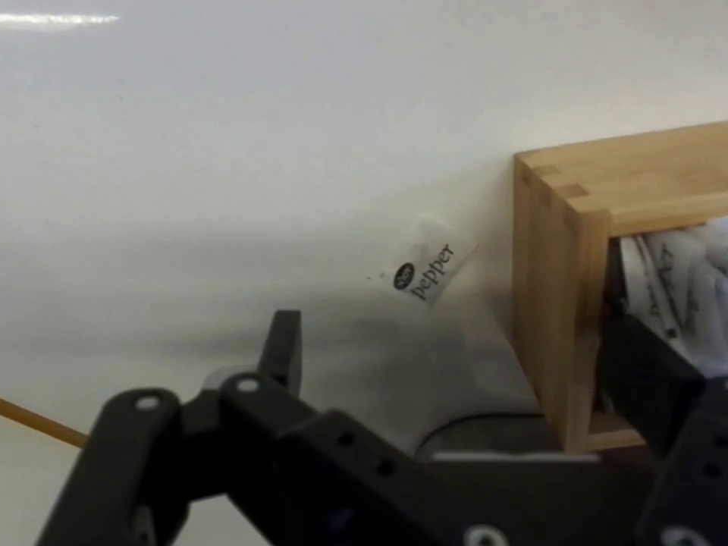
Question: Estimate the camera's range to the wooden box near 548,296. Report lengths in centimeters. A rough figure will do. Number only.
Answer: 18

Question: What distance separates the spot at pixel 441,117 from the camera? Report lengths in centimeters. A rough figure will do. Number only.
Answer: 19

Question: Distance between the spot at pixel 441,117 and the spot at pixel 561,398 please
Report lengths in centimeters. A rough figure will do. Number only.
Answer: 10

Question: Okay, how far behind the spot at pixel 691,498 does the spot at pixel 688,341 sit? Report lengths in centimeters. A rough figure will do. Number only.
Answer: 8

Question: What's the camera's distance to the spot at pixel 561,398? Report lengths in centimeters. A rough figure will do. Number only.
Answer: 18

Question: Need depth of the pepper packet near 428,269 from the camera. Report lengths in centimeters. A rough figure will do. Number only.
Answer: 22

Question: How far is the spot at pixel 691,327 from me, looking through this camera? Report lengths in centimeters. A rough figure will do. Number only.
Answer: 15

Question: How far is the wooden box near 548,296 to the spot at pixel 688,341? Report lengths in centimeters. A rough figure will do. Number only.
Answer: 4

